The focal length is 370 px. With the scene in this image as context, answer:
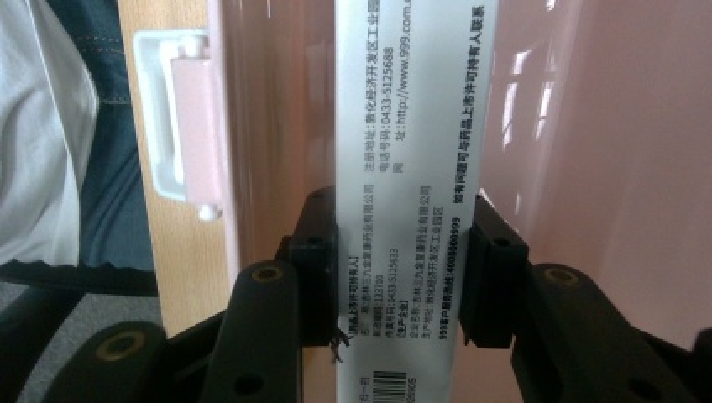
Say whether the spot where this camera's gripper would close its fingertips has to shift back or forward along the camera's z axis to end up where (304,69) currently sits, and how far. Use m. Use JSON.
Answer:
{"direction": "forward", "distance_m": 0.079}

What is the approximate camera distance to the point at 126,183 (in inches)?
10.32

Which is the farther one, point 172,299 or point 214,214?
point 172,299

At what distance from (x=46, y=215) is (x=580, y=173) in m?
0.35

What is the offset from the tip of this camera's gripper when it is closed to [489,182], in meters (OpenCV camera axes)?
(0.071, -0.018, 0.104)

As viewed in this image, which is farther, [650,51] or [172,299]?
[172,299]

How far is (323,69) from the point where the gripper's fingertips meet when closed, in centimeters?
11.3

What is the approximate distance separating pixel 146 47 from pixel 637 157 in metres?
0.19

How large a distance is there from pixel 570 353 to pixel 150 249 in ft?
1.02

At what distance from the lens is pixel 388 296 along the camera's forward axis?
7.3 centimetres

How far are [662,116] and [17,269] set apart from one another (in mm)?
558

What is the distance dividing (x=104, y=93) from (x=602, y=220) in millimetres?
293

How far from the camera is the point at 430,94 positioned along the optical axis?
6.1 cm

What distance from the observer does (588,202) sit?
18.9cm

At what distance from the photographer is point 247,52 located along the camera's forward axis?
87 mm

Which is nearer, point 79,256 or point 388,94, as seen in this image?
point 388,94

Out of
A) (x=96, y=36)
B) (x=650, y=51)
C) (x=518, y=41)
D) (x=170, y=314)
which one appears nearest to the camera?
(x=650, y=51)

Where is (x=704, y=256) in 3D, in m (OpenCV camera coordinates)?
(0.125, 0.020, 0.130)

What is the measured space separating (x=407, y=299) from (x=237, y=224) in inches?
1.72

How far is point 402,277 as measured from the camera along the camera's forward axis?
0.07m

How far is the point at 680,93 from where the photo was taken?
0.14 meters

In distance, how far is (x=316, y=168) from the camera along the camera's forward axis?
20.7 centimetres

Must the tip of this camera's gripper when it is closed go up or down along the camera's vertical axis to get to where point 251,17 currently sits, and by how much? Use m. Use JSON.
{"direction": "up", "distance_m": 0.051}

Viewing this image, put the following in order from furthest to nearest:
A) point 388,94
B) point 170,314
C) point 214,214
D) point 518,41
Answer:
point 170,314, point 518,41, point 214,214, point 388,94

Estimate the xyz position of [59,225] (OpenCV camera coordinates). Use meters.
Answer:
(-0.215, 0.018, 0.263)

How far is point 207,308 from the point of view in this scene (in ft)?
0.80

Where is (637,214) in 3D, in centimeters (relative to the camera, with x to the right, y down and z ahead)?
(12.4, 0.6, 15.9)
